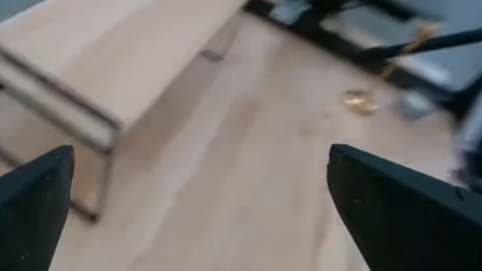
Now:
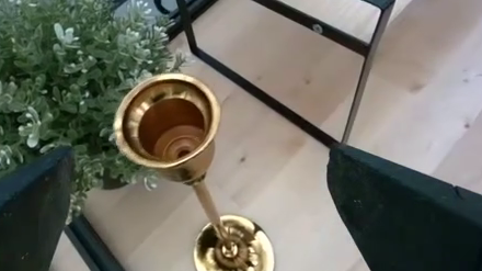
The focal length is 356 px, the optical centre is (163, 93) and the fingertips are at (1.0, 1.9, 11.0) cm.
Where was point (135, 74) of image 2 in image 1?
out of view
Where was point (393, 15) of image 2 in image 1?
[125, 130]
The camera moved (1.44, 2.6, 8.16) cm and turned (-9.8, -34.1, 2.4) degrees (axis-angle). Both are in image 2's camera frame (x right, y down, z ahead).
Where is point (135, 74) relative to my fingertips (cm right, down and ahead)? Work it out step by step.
Same point in image 1: out of view, so can't triangulate
Estimated depth ≈ 23.4 cm
Right of the camera = (x − centre x) × depth ÷ focal length = (135 − 163) × 23.4 ÷ 356 = -1.8 cm
Down from the camera = (y − centre y) × depth ÷ focal length = (74 − 93) × 23.4 ÷ 356 = -1.2 cm
From the fingertips = (right, down, depth) − fingertips = (-1.8, -1.2, 23.4) − (1.0, 1.9, 11.0) = (-2.8, -3.1, 12.4) cm
Between the fingers? no
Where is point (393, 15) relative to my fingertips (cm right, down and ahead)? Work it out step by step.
Same point in image 1: (125, 130)
Lens distortion: small
Corrected for the turn = (125, 130) rotated by (9.8, 34.1, -2.4) degrees = (353, 65)
Parallax in y = 65 − 15 = 50 px
Pixels from centre = 65 − 93 = -28 px
Depth = (focal length × move down − pixels from centre × move ahead) ÷ parallax = (356 × 2.6 − (-28) × 8.16) ÷ 50 = (925.6 − (-228.48)) ÷ 50 = 1154.08 ÷ 50 = 23.1 cm
Right of the camera ≈ 15.2 cm
Down from the camera ≈ -5.1 cm
From the fingertips = (right, down, depth) − fingertips = (15.2, -5.1, 23.1) − (1.0, 1.9, 11.0) = (14.2, -7.0, 12.1) cm
Between the fingers? no
